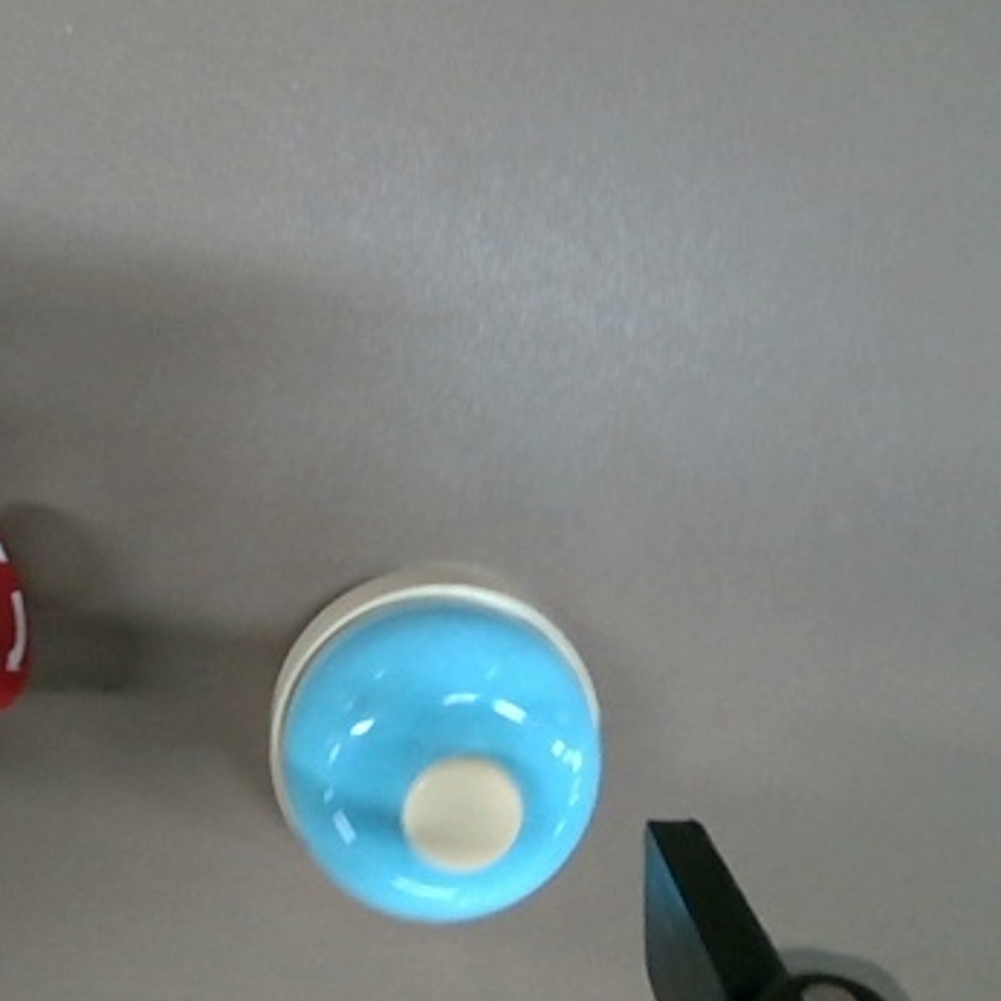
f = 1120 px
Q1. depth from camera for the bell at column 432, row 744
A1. 7.4 in

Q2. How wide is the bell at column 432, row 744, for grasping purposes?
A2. 2.4 in

